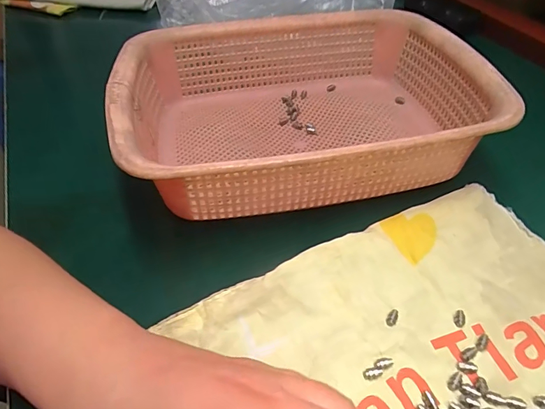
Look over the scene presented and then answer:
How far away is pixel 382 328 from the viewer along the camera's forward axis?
0.827ft

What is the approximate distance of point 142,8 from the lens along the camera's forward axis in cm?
64.6

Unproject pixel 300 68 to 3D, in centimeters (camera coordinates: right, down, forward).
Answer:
(3.0, -14.3, 42.8)

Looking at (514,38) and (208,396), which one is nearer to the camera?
(208,396)

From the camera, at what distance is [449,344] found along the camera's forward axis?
243mm

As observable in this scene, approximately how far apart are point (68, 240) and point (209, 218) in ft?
0.41

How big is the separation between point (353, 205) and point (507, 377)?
0.486 feet

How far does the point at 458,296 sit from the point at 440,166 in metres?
0.10

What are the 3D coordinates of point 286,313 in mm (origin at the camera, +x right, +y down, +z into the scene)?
(9, 68, 257)

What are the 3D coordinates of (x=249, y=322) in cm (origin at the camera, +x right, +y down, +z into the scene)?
(-1.4, 7.3, 25.3)

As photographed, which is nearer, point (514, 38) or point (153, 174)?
point (153, 174)

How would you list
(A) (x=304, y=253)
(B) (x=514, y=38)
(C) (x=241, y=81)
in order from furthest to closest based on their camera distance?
(B) (x=514, y=38)
(C) (x=241, y=81)
(A) (x=304, y=253)

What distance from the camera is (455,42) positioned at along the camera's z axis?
35.0 centimetres

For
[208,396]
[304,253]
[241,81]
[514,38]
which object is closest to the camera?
[208,396]

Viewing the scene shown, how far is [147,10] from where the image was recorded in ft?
2.13

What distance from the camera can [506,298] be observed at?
26.1 centimetres

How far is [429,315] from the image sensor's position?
25.6 centimetres

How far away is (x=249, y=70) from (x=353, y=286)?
25.7cm

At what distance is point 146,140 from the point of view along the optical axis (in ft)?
1.08

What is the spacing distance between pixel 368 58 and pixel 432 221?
0.21 metres

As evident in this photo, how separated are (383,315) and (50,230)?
26.8 centimetres

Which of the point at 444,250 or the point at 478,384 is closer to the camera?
the point at 478,384

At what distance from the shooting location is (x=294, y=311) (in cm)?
25.8
